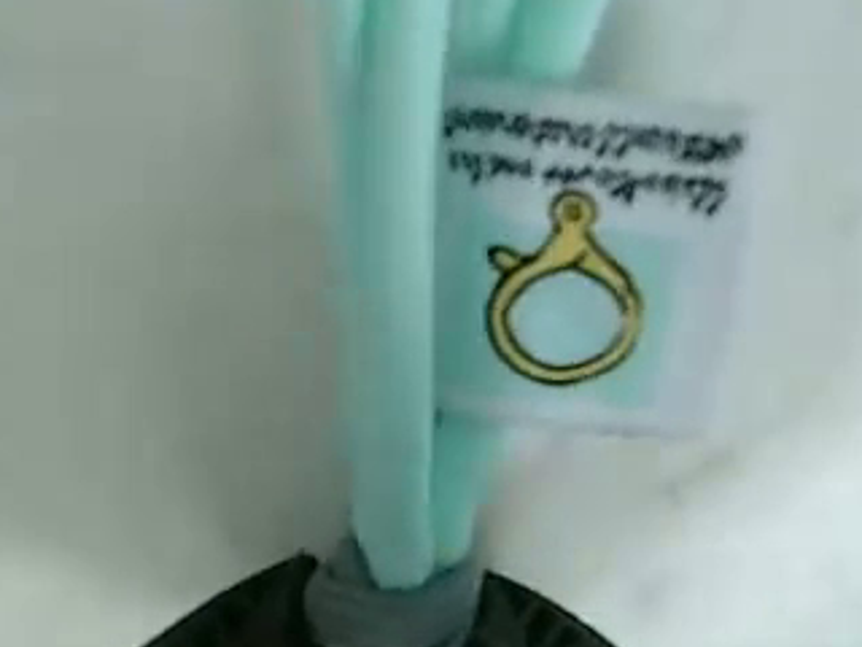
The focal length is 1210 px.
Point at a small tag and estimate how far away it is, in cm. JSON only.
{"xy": [596, 208], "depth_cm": 12.3}
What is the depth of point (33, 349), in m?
0.139
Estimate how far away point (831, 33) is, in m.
0.129
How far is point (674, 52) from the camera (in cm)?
12.9
